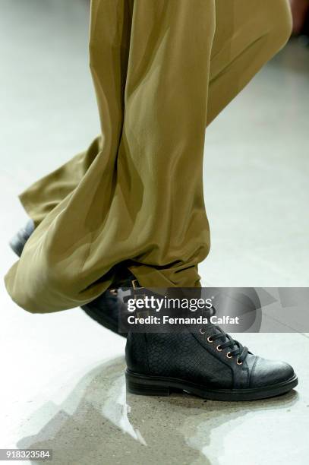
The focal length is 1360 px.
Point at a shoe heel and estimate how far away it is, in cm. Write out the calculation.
Location: (144, 386)
Edges: (125, 380), (169, 393)
Apparent span = sqrt((169 - 125)^2 + (393 - 380)^2) = 46 px
Physical span ≈ 7.5 cm
Depth = focal length * physical span / apparent span = 1360 * 7.5 / 46 = 221.7 cm
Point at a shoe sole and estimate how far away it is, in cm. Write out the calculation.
Location: (201, 390)
Edges: (127, 384), (292, 388)
Apparent span = sqrt((292 - 127)^2 + (388 - 384)^2) = 165 px
Physical span ≈ 26.7 cm
Depth = focal length * physical span / apparent span = 1360 * 26.7 / 165 = 220.1 cm
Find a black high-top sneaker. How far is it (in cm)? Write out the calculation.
Location: (202, 366)
Edges: (126, 357), (296, 378)
Apparent span = sqrt((296 - 126)^2 + (378 - 357)^2) = 171 px
Physical span ≈ 27.5 cm
Depth = focal length * physical span / apparent span = 1360 * 27.5 / 171 = 218.7 cm
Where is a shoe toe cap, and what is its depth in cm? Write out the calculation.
Location: (269, 372)
Edges: (250, 375), (293, 369)
Apparent span = sqrt((293 - 250)^2 + (375 - 369)^2) = 43 px
Physical span ≈ 6.9 cm
Depth = focal length * physical span / apparent span = 1360 * 6.9 / 43 = 218.2 cm
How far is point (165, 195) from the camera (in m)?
2.090
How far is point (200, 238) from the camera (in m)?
2.142
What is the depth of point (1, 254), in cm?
271.2
